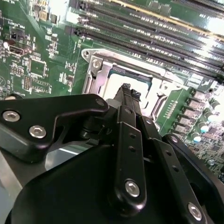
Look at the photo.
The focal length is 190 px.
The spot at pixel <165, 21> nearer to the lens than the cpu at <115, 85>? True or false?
True

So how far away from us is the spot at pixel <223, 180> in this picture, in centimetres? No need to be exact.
Roughly 23 centimetres from the viewpoint.

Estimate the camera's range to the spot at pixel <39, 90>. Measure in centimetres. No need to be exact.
It's roughly 20 centimetres from the lens.

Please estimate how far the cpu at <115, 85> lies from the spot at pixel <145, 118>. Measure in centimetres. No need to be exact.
The distance is about 6 centimetres.

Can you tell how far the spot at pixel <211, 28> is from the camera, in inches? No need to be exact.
I'd say 6 inches.

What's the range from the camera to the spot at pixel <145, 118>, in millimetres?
129 millimetres or so.

